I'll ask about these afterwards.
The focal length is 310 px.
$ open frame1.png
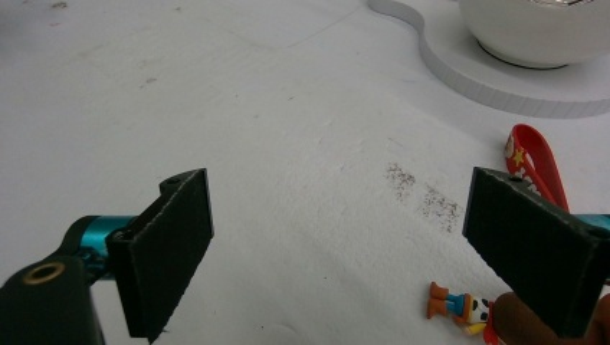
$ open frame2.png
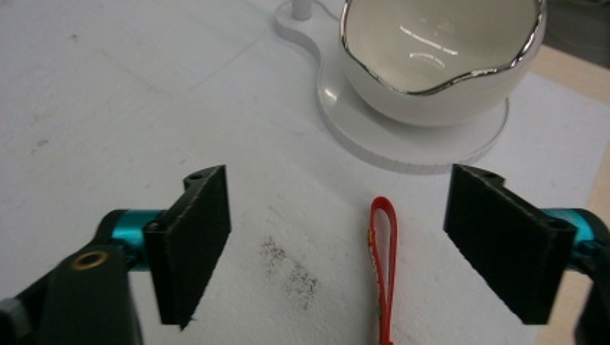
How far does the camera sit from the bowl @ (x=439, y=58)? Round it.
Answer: Approx. 27 cm.
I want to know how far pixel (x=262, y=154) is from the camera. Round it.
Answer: Approx. 26 cm.
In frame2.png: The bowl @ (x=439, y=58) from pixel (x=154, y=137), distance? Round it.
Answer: Approx. 26 cm.
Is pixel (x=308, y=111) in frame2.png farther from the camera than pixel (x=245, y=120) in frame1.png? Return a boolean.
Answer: True
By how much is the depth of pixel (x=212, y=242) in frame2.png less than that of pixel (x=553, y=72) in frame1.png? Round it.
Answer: 15 cm.
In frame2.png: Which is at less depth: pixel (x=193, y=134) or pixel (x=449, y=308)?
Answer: Pixel (x=449, y=308).
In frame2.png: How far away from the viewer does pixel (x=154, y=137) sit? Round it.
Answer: Approx. 27 cm.
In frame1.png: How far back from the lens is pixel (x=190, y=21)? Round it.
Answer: Approx. 34 cm.
